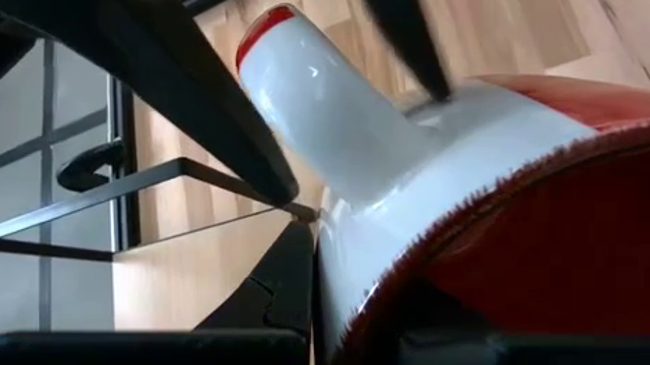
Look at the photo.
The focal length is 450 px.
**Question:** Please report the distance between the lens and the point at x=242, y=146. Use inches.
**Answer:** That's 3.4 in.

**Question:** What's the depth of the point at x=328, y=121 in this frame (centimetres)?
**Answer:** The camera is 6.6 cm from the point at x=328, y=121.

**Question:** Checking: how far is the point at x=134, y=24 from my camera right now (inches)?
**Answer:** Looks like 3.1 in.

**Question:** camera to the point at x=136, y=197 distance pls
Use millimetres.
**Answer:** The depth is 485 mm.

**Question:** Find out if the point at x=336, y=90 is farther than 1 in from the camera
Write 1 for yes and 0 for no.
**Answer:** 1

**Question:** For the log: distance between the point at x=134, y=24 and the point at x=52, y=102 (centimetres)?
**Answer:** About 229.0 cm.

